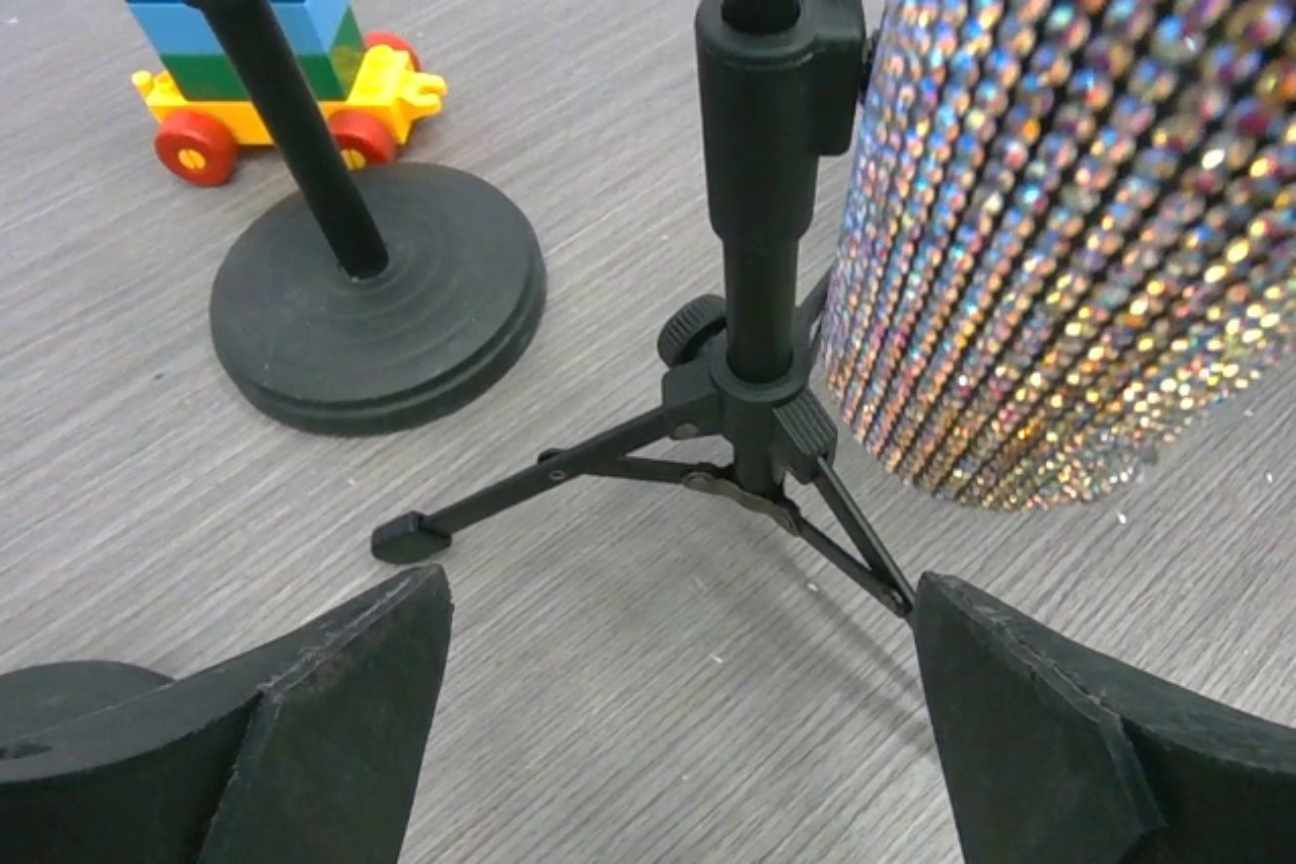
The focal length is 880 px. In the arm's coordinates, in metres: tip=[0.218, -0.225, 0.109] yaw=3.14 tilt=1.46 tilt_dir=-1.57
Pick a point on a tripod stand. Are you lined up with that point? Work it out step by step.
Tripod stand: at (781, 49)
Spot straight below the gripper: (697, 757)
Gap right in the image ≈ 0.018 m
Gap up in the image ≈ 0.054 m
Image right, in the arm's axes = (cos(yaw), sin(yaw)) = (cos(3.14), sin(3.14)) = (-1.000, 0.002)
Image up, in the arm's axes = (-sin(yaw), cos(yaw)) = (-0.002, -1.000)
Move = gap right × image right + gap up × image up = 0.018 × (-1.000, 0.002) + 0.054 × (-0.002, -1.000) = (-0.018, -0.054) m
Target = tip + move = (0.218, -0.225) + (-0.018, -0.054) = (0.200, -0.279) m
Length of the move = √((-0.018)² + (-0.054)²) = 0.057 m
Lined up (within 0.02 m)? 0.057 ≥ 0.02, so no
